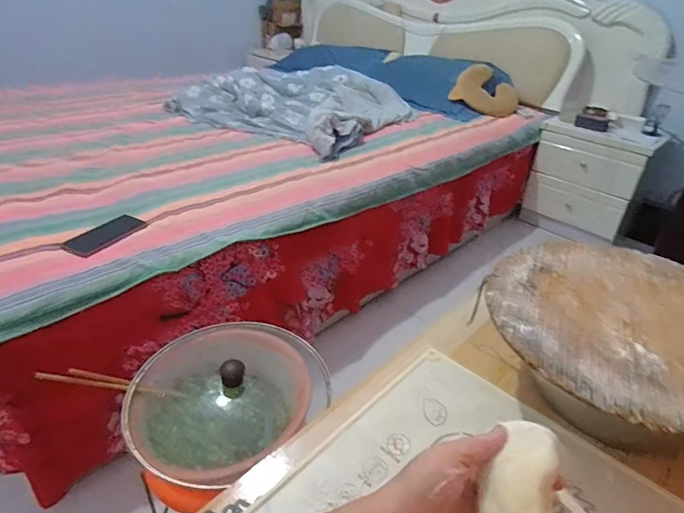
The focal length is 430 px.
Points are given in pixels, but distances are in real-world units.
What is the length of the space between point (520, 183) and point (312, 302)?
125.0 centimetres

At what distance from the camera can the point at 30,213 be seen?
3.436 feet

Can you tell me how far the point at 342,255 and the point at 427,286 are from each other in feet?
1.642

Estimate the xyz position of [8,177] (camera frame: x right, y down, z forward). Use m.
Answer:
(-0.926, -0.221, 1.253)

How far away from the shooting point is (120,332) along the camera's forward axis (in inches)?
36.61

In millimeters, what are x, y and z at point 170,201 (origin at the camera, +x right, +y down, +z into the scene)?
(-427, -138, 1108)

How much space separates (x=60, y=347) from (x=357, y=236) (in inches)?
30.96

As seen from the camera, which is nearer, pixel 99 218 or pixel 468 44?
pixel 99 218

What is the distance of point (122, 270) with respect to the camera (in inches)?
35.01

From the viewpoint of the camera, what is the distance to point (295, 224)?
114.2cm

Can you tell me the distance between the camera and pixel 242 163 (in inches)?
53.13

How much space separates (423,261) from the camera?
63.52 inches

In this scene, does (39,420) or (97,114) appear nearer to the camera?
(39,420)

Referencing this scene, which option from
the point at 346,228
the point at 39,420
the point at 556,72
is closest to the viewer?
the point at 39,420

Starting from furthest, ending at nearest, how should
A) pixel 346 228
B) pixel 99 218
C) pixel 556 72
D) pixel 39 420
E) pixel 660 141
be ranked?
pixel 556 72
pixel 660 141
pixel 346 228
pixel 99 218
pixel 39 420

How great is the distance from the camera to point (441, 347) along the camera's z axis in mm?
661

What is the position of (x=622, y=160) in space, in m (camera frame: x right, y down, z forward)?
(1.147, -0.391, 1.708)

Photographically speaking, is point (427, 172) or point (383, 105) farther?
point (383, 105)

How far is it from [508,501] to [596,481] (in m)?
0.266

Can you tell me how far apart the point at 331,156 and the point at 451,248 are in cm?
65.7

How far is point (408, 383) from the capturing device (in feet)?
1.955

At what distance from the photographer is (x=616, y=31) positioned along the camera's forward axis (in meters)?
1.838

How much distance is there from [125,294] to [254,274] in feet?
0.986
